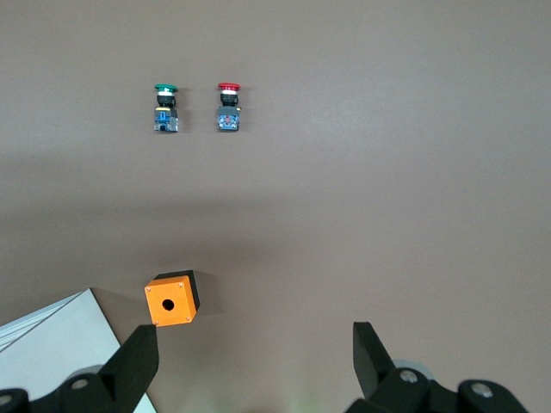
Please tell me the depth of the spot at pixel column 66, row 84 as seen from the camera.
about 23.3 in

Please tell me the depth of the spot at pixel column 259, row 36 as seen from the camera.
about 22.5 in

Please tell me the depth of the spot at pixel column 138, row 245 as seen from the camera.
about 25.3 in

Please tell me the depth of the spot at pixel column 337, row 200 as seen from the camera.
about 24.3 in

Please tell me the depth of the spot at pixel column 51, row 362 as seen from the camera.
about 19.8 in

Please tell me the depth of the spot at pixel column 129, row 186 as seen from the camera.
about 24.5 in

